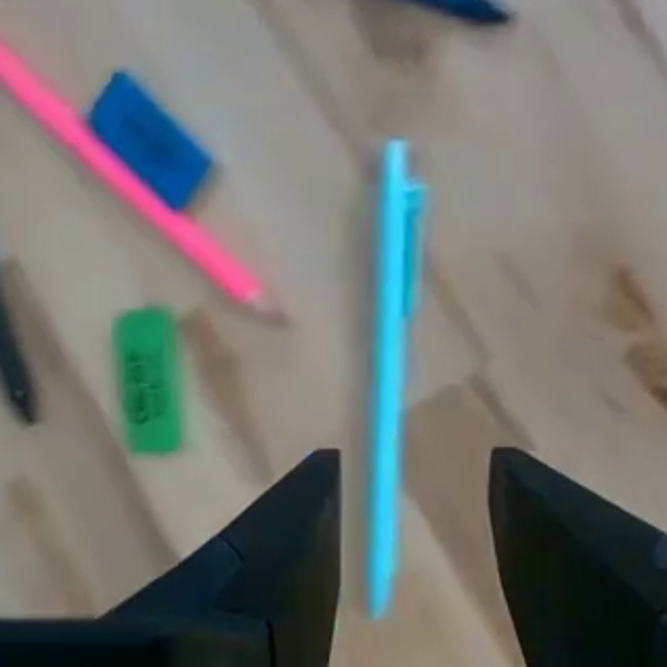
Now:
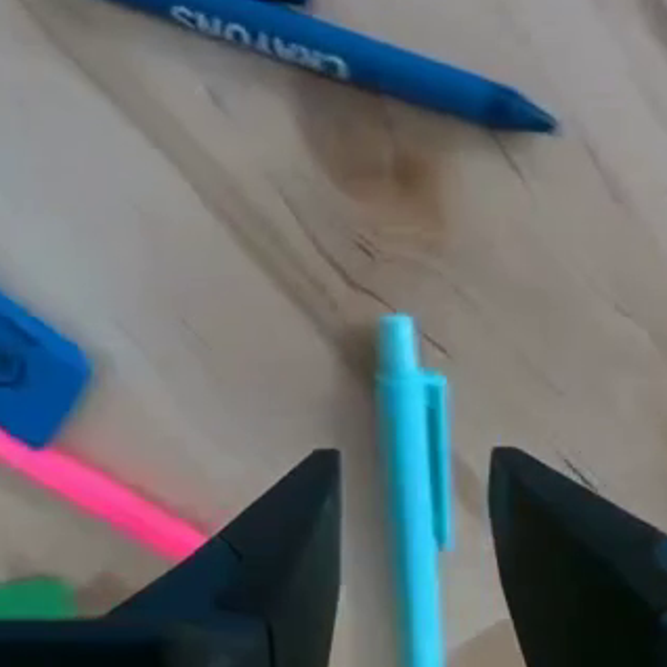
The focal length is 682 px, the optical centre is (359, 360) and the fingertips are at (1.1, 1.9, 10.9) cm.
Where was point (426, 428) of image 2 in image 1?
[404, 224]
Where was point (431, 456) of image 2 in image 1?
[406, 247]
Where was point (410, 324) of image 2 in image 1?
[403, 147]
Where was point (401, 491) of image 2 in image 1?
[382, 273]
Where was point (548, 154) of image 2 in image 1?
[506, 38]
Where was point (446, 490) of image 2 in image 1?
[415, 275]
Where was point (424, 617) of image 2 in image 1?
[388, 379]
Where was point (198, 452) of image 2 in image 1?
[264, 228]
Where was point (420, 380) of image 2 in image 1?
[404, 188]
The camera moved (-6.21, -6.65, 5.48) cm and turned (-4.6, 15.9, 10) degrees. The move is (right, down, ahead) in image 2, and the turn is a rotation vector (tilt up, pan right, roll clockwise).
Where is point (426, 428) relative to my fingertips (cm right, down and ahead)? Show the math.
Match in image 1: (404, 224)
Lens distortion: small
Corrected for the turn = (404, 224) rotated by (4.6, -15.9, -10) degrees = (182, 173)
Shift in y = 173 - 428 = -255 px
Pixels from centre = 173 - 360 = -187 px
Depth = (focal length × move down - pixels from centre × move ahead) / shift = (682 × (-6.65) - (-187) × 5.48) / (-255) = (-4535.3 - (-1024.76)) / (-255) = -3510.54 / (-255) = 13.8 cm
Right of the camera = (x - centre x) × depth / focal length = (426 - 359) × 13.8 / 682 = 1.4 cm
Down from the camera = (y - centre y) × depth / focal length = (428 - 360) × 13.8 / 682 = 1.4 cm
Offset = (right, down, depth) - fingertips = (1.4, 1.4, 13.8) - (1.1, 1.9, 10.9) = (0.3, -0.5, 2.9) cm
Between the fingers? no
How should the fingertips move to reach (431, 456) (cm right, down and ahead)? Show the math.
Match in image 1: (406, 247)
Lens distortion: small
Corrected for the turn = (406, 247) rotated by (4.6, -15.9, -10) degrees = (188, 197)
Shift in y = 197 - 456 = -259 px
Pixels from centre = 197 - 360 = -163 px
Depth = (focal length × move down - pixels from centre × move ahead) / shift = (682 × (-6.65) - (-163) × 5.48) / (-259) = (-4535.3 - (-893.24)) / (-259) = -3642.06 / (-259) = 14.1 cm
Right of the camera = (x - centre x) × depth / focal length = (431 - 359) × 14.1 / 682 = 1.5 cm
Down from the camera = (y - centre y) × depth / focal length = (456 - 360) × 14.1 / 682 = 2.0 cm
Offset = (right, down, depth) - fingertips = (1.5, 2.0, 14.1) - (1.1, 1.9, 10.9) = (0.4, 0.1, 3.2) cm
Between the fingers? no
